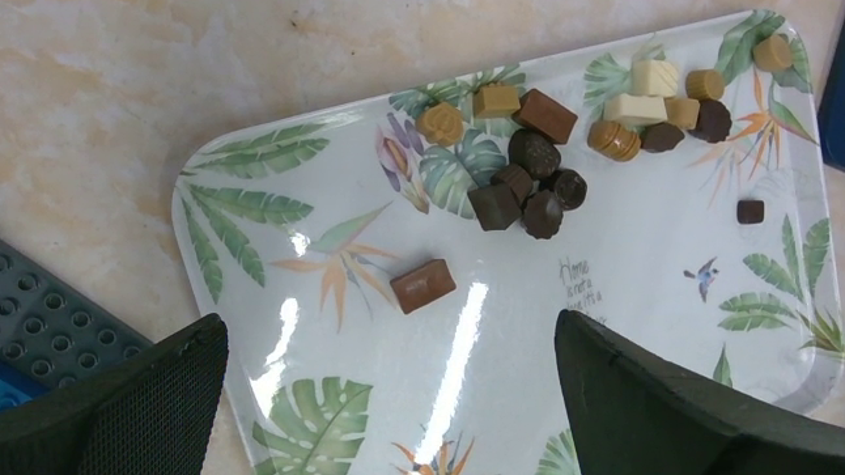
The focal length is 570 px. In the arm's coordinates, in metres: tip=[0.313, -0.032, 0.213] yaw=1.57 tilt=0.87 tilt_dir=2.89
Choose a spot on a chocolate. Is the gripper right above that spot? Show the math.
Chocolate: pixel (421, 284)
Spot straight below the gripper: (300, 274)
Error right in the picture: about 0.069 m
Error up in the picture: about -0.006 m
Picture right, in the arm's axes = (cos(yaw), sin(yaw)) = (cos(1.57), sin(1.57)) = (0.001, 1.000)
Picture up, in the arm's axes = (-sin(yaw), cos(yaw)) = (-1.000, 0.001)
Move = error right * picture right + error up * picture up = 0.069 * (0.001, 1.000) + (-0.006) * (-1.000, 0.001) = (0.006, 0.069) m
Goal = tip + move = (0.313, -0.032) + (0.006, 0.069) = (0.319, 0.037) m
Length of the move = sqrt(0.006^2 + 0.069^2) = 0.069 m
Lined up (within 0.02 m)? 0.069 >= 0.02, so no
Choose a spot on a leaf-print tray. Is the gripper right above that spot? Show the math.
Leaf-print tray: pixel (399, 408)
Spot straight below the gripper: (300, 274)
Error right in the picture: about 0.062 m
Error up in the picture: about -0.087 m
Picture right, in the arm's axes = (cos(yaw), sin(yaw)) = (cos(1.57), sin(1.57)) = (0.001, 1.000)
Picture up, in the arm's axes = (-sin(yaw), cos(yaw)) = (-1.000, 0.001)
Move = error right * picture right + error up * picture up = 0.062 * (0.001, 1.000) + (-0.087) * (-1.000, 0.001) = (0.087, 0.062) m
Goal = tip + move = (0.313, -0.032) + (0.087, 0.062) = (0.400, 0.030) m
Length of the move = sqrt(0.087^2 + 0.062^2) = 0.107 m
Lined up (within 0.02 m)? 0.107 >= 0.02, so no
